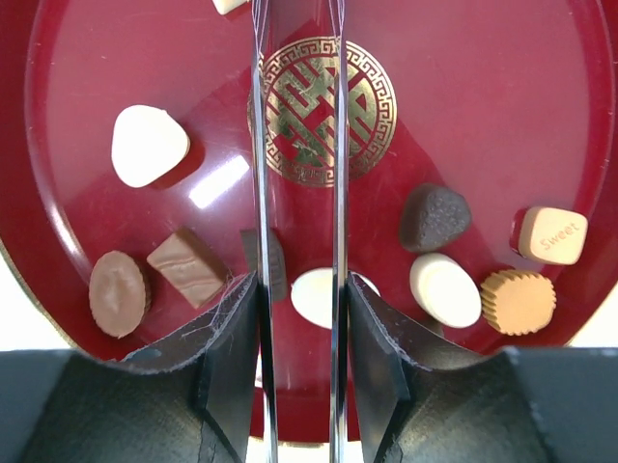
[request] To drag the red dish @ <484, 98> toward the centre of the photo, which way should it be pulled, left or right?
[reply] left
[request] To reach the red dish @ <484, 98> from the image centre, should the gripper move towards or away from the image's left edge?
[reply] away from
